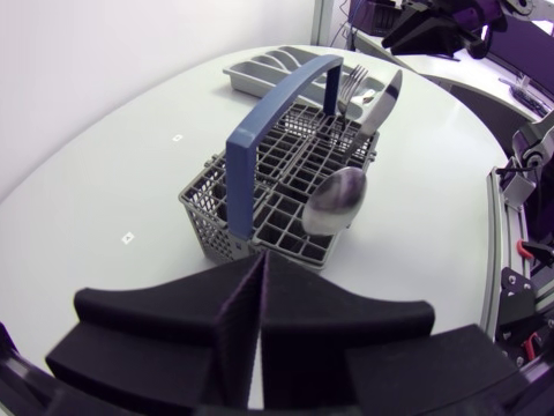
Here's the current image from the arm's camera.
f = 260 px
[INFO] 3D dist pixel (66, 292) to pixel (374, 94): 80 centimeters
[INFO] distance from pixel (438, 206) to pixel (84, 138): 76 centimeters
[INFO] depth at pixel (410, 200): 40 centimeters
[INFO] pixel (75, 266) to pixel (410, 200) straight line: 54 centimeters
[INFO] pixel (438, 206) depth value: 40 centimeters
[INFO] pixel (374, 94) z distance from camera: 63 centimeters
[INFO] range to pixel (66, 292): 27 centimeters
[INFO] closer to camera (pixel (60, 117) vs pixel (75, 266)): Pixel (75, 266)
